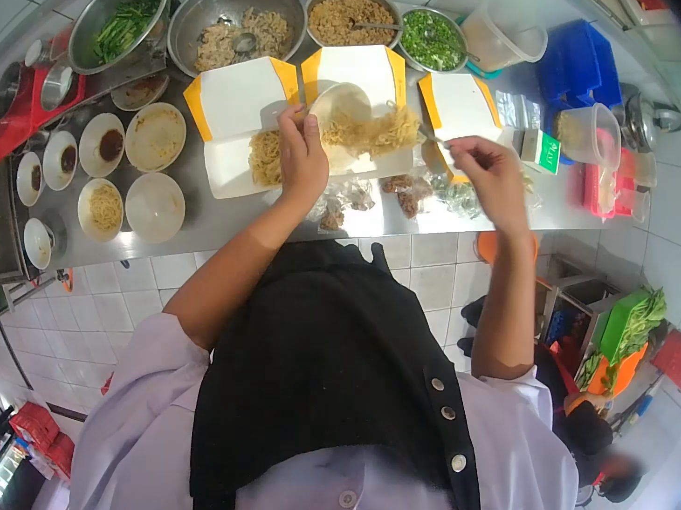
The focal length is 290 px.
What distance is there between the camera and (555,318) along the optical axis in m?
1.159

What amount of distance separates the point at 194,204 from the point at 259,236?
29.4 centimetres

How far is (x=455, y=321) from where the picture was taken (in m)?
1.786

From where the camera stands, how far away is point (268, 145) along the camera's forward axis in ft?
1.766

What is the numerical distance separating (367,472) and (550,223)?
3.423 feet

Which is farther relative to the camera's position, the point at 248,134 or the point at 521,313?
the point at 248,134

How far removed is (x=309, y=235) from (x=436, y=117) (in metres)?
0.394

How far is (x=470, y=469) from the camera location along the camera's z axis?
159 millimetres

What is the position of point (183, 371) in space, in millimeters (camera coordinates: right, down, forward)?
(-162, 121, 248)

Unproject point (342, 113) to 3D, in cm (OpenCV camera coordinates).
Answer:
(0.7, -25.7, 47.8)

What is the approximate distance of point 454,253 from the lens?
161.1cm

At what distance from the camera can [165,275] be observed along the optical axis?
4.704 feet

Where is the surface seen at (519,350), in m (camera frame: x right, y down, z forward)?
(0.269, 0.137, 0.349)

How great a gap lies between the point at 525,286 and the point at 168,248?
0.722 meters

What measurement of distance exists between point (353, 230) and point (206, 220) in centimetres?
33.3

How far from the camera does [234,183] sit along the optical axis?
1.840ft

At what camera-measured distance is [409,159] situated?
1.874ft

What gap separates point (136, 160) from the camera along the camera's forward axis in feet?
1.636

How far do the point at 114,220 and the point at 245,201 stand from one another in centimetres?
34.1
